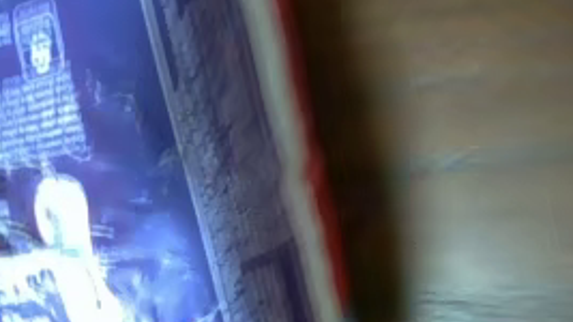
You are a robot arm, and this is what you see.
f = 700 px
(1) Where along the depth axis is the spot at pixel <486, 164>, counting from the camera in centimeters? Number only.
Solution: 14.8
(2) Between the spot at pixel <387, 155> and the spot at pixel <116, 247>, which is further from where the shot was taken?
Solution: spot at pixel <387, 155>
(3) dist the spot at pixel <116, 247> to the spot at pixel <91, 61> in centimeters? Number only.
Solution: 3.5
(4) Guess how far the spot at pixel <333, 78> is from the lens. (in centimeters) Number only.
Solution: 15.7
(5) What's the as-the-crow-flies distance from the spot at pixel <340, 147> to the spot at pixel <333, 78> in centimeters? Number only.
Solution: 1.5
